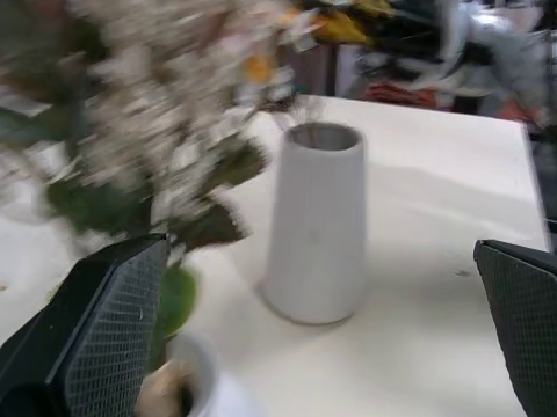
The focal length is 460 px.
Depth-wise, of point (554, 88) and point (98, 300), the nearer is point (98, 300).
The vector from point (270, 294) to point (254, 328) has a length of three centimetres.
The distance between the lens and point (73, 314) is six centimetres.
The distance separating point (537, 235) and point (70, 283) is roughly forty-nine centimetres.
Between point (537, 235) and point (270, 294), the object deeper in the scene is point (537, 235).
Looking through the camera, point (70, 283) is about seven centimetres away.
Measured from the camera, point (254, 328) is thirty-six centimetres away.
The vector from point (73, 314) to point (554, 88) has a length of thirty-nine centimetres.
